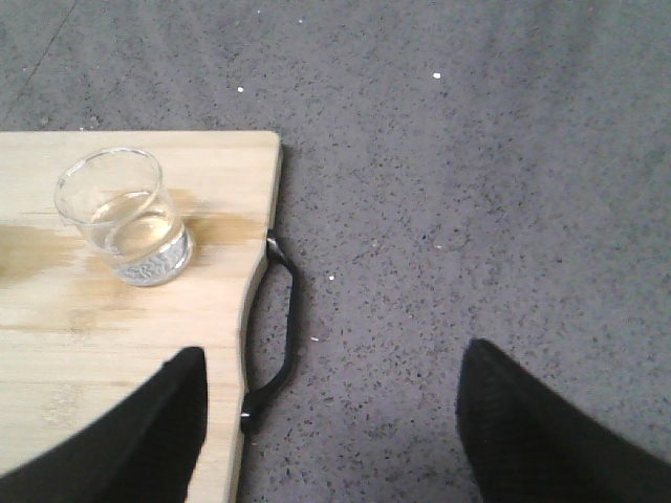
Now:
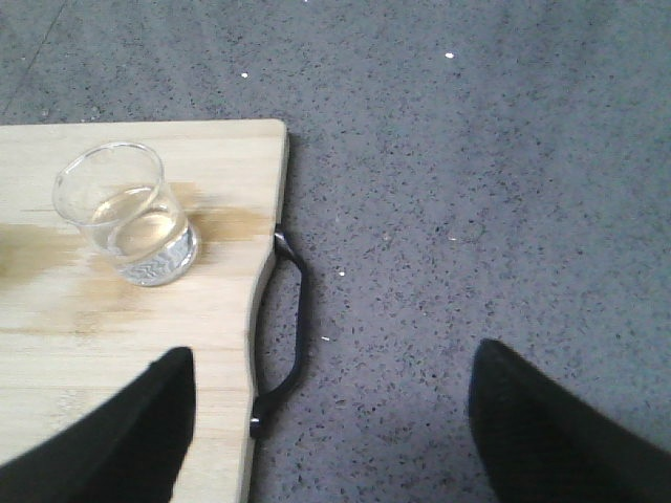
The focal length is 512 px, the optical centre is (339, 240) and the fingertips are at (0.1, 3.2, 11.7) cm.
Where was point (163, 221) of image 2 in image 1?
[159, 224]
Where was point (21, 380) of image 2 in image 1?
[16, 375]
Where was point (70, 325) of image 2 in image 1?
[66, 322]
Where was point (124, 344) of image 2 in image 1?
[118, 341]
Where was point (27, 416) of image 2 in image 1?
[21, 409]
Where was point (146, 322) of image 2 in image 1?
[140, 320]
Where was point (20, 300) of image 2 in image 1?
[17, 298]
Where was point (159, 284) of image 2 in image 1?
[154, 284]
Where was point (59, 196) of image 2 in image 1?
[60, 197]
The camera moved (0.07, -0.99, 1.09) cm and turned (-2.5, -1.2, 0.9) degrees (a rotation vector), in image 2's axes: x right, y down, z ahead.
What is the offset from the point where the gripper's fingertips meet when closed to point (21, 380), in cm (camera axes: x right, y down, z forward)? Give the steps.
Same point in image 1: (16, 375)
Lens distortion: small
With the camera's turn undone = (16, 375) rotated by (2.5, 1.2, -0.9) degrees = (36, 355)
Disparity in y = 355 - 380 = -25 px
Pixels from centre = 355 - 240 = 115 px
Depth = (focal length · move down - pixels from centre · move ahead) / disparity = (512 · (-0.99) - 115 · 1.09) / (-25) = (-506.88 - 125.35) / (-25) = -632.23 / (-25) = 25.3 cm
Right of the camera ≈ -15.5 cm
Down from the camera ≈ 6.9 cm
Offset = (right, down, depth) - fingertips = (-15.5, 6.9, 25.3) - (0.1, 3.2, 11.7) = (-15.6, 3.7, 13.6) cm
Between the fingers? no
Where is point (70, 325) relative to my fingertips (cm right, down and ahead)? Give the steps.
Same point in image 1: (66, 322)
Lens distortion: small
With the camera's turn undone = (66, 322) rotated by (2.5, 1.2, -0.9) degrees = (82, 303)
Disparity in y = 303 - 325 = -22 px
Pixels from centre = 303 - 240 = 63 px
Depth = (focal length · move down - pixels from centre · move ahead) / disparity = (512 · (-0.99) - 63 · 1.09) / (-22) = (-506.88 - 68.67) / (-22) = -575.55 / (-22) = 26.2 cm
Right of the camera ≈ -13.6 cm
Down from the camera ≈ 4.3 cm
Offset = (right, down, depth) - fingertips = (-13.6, 4.3, 26.2) - (0.1, 3.2, 11.7) = (-13.7, 1.1, 14.5) cm
Between the fingers? no
